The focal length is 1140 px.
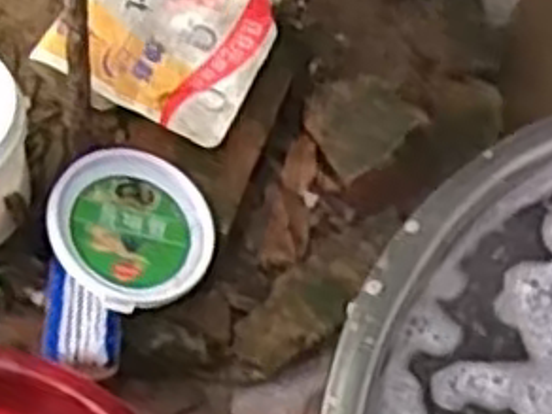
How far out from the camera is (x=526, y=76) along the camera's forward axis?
1.020 meters

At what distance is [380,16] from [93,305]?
41.6cm

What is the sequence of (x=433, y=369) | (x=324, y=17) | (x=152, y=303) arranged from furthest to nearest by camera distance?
(x=324, y=17), (x=152, y=303), (x=433, y=369)

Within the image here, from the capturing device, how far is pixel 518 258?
0.731 metres

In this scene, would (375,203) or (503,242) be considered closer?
(503,242)

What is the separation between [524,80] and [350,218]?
224 mm

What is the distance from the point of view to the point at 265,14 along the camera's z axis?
932 mm

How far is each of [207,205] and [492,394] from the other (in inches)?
11.20

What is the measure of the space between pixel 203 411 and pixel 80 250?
149 millimetres

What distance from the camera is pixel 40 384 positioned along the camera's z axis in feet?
2.300

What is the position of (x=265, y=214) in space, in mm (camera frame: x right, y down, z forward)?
(-8, 6, 903)

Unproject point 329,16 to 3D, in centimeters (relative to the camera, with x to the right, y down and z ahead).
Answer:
(4.9, -17.5, 104.0)

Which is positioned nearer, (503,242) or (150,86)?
(503,242)

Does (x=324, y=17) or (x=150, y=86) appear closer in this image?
(x=150, y=86)

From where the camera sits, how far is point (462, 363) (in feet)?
2.253

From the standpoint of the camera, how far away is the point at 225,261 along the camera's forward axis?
0.876 meters

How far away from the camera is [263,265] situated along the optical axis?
2.901 ft

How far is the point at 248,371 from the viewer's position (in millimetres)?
821

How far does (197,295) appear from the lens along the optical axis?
85.1cm

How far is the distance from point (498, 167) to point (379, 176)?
147mm

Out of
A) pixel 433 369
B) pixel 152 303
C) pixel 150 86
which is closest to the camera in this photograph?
pixel 433 369

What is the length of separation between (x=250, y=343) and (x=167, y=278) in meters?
0.077

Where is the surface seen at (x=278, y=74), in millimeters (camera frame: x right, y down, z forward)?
(2, -110, 943)
